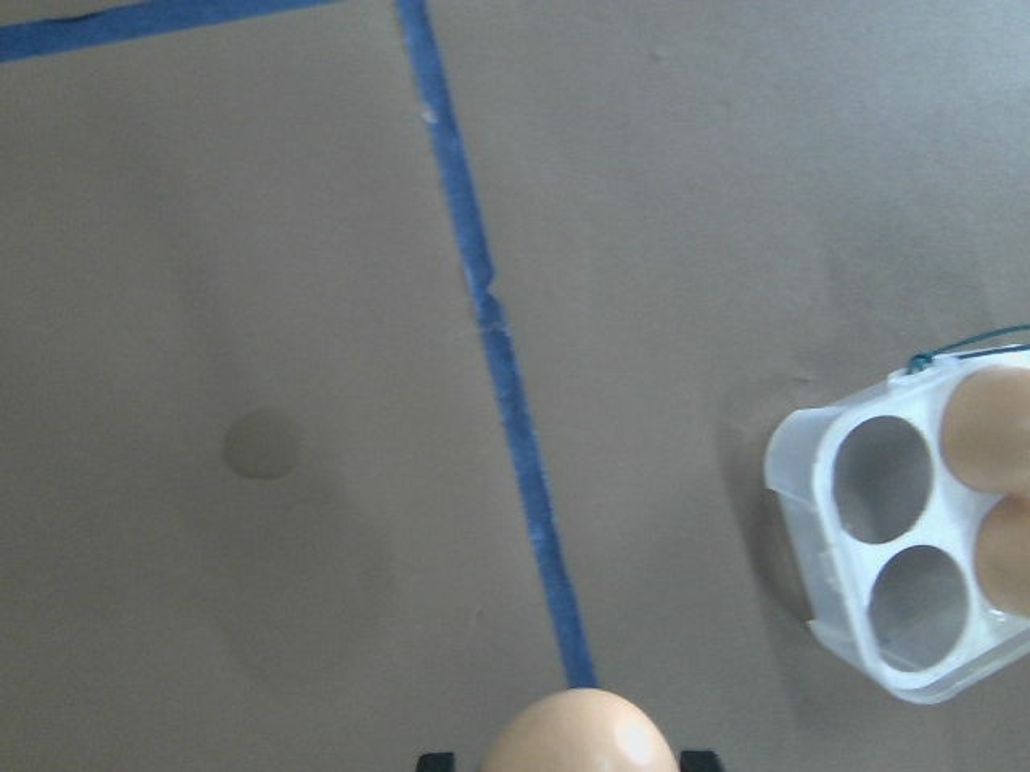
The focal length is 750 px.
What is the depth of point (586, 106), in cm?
26.2
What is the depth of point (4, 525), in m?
0.211
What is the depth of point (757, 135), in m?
0.281
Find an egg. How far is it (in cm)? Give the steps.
Location: (576, 735)
Opposite edges: (502, 730), (659, 730)
Apparent size = 659 - 502 = 157 px
Real size ≈ 3.5 cm
Depth = focal length × real size / apparent size = 750 × 3.5 / 157 = 16.7 cm
